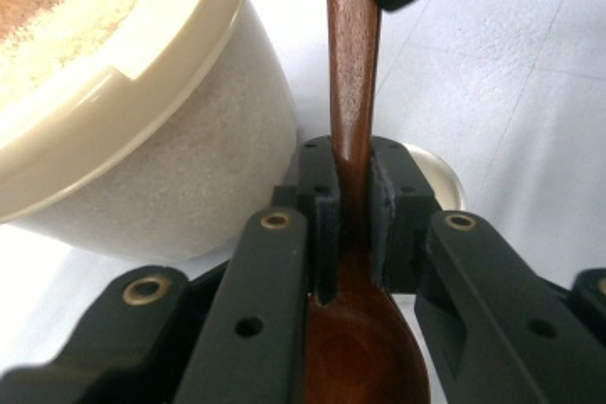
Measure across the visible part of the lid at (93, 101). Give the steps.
True size ≈ 3.4 cm
Opposite edges: (67, 63), (130, 153)
Apparent size = sqrt((130 - 67)^2 + (153 - 63)^2) = 110 px
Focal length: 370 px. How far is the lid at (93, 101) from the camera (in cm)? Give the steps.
Distance = focal length * true size / apparent size = 370 * 3.4 / 110 = 11.4 cm
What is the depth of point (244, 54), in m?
0.168
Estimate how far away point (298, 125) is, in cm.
27.6
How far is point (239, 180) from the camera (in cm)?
19.4
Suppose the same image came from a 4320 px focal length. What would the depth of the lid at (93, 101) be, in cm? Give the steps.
Distance = focal length * true size / apparent size = 4320 * 3.4 / 110 = 133.5 cm
